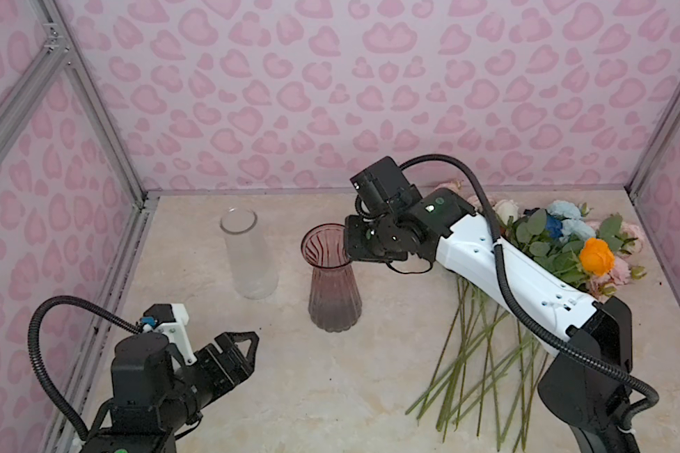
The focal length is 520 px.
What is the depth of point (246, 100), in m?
1.08
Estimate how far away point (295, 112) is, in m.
1.10
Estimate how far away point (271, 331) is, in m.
1.00
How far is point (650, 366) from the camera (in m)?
0.95
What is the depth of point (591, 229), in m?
1.05
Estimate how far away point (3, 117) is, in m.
0.79
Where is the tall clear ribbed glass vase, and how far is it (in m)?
(238, 220), 0.921 m
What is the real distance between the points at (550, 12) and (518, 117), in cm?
22.8
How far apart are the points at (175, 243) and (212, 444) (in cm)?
46.6
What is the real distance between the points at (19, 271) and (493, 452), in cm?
84.1
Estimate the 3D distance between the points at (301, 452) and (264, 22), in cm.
76.2
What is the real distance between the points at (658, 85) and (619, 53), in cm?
13.1
